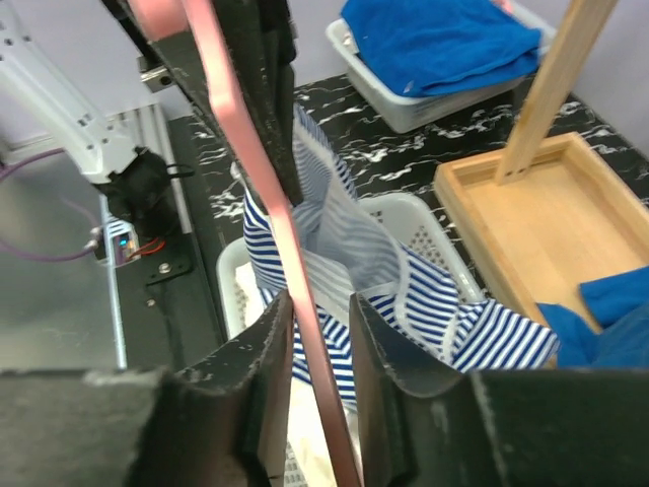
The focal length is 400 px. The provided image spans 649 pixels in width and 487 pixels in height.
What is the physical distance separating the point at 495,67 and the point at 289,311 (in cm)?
64.1

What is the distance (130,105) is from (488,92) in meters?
0.681

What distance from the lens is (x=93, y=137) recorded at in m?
0.452

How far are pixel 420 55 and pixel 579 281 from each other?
42.9 centimetres

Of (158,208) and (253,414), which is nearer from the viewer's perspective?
(253,414)

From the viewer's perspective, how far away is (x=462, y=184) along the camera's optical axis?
0.625m

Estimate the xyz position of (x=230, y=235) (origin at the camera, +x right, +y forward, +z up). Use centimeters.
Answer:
(-15.1, 61.3, 1.8)

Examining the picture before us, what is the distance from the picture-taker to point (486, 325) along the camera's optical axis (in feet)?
1.304

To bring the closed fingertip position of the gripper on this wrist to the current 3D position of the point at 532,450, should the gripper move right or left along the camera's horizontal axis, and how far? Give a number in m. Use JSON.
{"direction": "right", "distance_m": 0.017}

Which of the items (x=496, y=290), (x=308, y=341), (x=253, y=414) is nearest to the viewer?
(x=253, y=414)

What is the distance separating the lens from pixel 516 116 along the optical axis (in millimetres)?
722

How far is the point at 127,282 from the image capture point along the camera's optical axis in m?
0.571

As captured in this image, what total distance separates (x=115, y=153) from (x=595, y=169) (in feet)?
2.199

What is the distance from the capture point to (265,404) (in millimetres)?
70

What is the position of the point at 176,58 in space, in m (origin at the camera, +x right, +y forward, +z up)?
(-0.055, 0.143, 0.069)

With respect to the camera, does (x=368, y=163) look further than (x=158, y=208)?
Yes

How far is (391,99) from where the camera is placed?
60.4 centimetres

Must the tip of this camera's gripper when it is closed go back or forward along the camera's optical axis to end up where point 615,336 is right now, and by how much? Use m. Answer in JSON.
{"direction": "forward", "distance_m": 0.228}

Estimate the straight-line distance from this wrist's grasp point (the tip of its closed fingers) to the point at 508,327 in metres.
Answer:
0.303

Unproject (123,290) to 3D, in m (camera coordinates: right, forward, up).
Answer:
(-0.293, 0.564, -0.061)

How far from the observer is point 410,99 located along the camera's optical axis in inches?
23.64

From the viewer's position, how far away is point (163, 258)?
58.5 centimetres

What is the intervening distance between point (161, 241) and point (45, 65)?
0.266m

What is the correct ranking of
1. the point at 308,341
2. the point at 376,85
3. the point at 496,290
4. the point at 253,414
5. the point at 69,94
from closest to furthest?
1. the point at 253,414
2. the point at 308,341
3. the point at 69,94
4. the point at 496,290
5. the point at 376,85

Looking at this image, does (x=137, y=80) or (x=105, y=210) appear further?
(x=137, y=80)

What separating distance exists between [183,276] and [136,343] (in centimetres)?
10.8

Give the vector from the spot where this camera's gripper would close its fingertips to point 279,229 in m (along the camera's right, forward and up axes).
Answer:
(-0.017, 0.001, 0.026)
